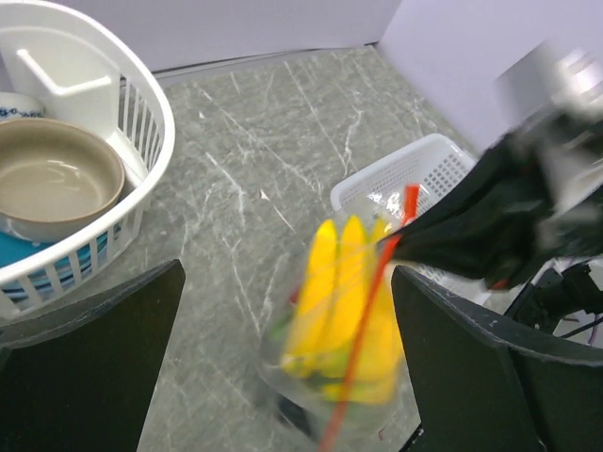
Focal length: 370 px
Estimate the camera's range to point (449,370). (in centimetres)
9.3 centimetres
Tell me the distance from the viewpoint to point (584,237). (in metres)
0.221 metres
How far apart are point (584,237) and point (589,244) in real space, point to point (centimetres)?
0.6 centimetres
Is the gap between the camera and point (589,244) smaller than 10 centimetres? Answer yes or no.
no
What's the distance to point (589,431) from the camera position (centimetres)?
5.2 centimetres
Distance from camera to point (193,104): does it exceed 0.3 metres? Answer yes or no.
yes
